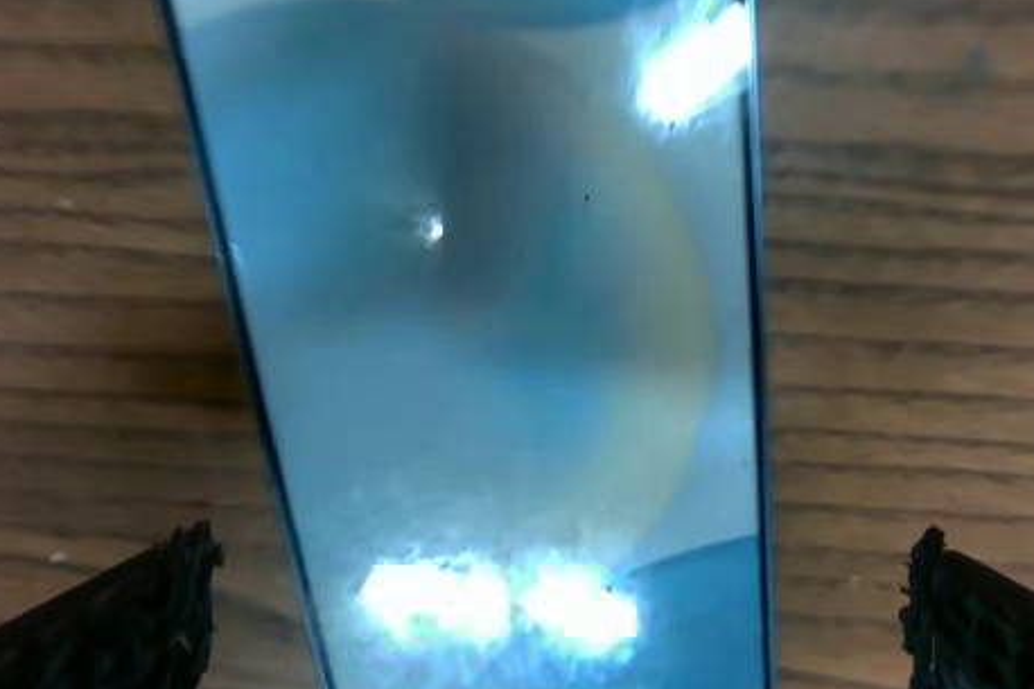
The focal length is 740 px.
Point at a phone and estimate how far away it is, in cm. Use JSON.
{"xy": [470, 91], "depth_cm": 10.0}
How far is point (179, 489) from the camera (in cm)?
11.9
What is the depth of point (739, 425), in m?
0.117
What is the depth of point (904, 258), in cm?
11.5
